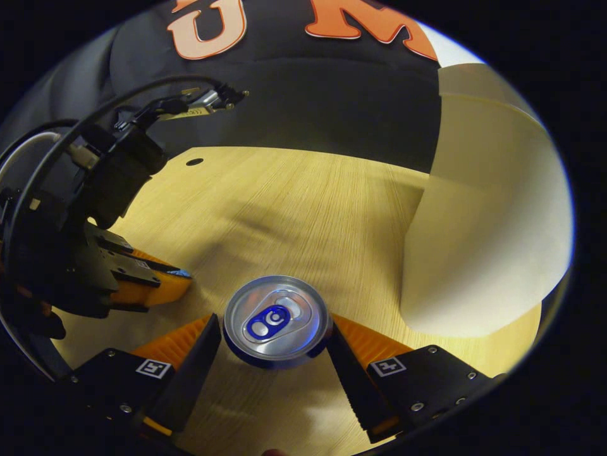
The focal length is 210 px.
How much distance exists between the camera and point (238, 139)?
1.776ft

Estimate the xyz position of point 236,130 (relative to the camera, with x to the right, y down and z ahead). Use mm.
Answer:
(-186, -333, 513)

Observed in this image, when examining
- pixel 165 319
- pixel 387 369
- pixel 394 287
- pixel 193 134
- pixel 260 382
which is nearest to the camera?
pixel 387 369

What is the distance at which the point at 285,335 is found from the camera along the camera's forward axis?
0.107 m

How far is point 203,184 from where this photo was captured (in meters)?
0.405

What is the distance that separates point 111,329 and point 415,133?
715 millimetres

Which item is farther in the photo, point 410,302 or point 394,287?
point 394,287

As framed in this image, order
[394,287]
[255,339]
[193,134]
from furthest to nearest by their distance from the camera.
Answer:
1. [193,134]
2. [394,287]
3. [255,339]

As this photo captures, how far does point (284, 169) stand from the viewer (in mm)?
451

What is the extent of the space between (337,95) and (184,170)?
453 mm

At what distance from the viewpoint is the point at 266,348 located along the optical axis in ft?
0.329

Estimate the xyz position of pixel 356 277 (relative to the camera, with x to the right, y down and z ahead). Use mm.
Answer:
(71, 71, 250)

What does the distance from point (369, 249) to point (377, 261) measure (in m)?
0.025

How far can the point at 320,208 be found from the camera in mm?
351

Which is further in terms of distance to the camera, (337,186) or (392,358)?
(337,186)

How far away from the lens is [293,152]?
1.707 ft

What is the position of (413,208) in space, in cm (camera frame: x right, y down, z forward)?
(21.6, -4.4, 35.2)

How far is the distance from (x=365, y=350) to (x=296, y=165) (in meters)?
0.452

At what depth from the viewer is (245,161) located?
1.589ft

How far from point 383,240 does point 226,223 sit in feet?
0.824

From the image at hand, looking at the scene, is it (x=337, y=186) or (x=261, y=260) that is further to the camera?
(x=337, y=186)

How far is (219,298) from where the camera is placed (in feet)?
0.696

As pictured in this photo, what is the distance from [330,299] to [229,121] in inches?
22.73
